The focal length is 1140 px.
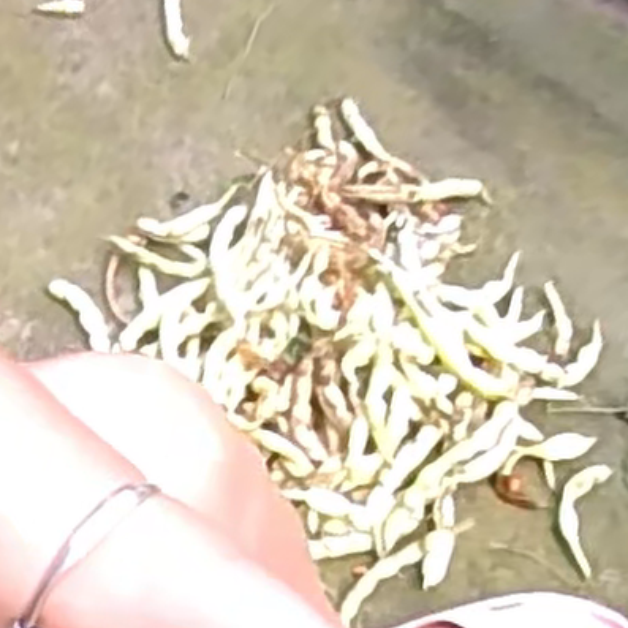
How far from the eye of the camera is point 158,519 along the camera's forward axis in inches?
12.02

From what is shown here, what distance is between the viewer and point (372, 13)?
4.069 ft

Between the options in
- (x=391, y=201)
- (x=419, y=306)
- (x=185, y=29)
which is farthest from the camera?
(x=185, y=29)

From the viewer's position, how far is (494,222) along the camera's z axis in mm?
1069

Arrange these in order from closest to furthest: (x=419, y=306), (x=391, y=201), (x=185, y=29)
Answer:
(x=419, y=306) → (x=391, y=201) → (x=185, y=29)

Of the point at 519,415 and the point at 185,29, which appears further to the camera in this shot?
the point at 185,29

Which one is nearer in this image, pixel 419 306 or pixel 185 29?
pixel 419 306

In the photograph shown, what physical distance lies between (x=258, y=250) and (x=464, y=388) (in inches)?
8.16

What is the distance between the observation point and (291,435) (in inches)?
33.96

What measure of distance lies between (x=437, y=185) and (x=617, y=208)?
0.553 feet

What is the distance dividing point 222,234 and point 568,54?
456mm

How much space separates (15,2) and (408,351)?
628 mm

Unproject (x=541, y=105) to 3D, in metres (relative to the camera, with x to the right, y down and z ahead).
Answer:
(0.231, -0.215, 1.200)

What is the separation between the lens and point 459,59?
4.002 ft

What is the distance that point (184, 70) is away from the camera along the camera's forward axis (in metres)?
1.163

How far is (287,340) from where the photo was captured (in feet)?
3.028

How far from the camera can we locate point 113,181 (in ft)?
3.462

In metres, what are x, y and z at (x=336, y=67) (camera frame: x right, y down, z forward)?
(0.022, -0.256, 1.184)

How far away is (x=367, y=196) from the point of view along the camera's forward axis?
1033mm

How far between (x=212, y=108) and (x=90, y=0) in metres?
0.177

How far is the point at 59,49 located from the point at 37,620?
916 mm

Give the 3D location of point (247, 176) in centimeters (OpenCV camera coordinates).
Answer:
(-6.1, -12.4, 102.4)
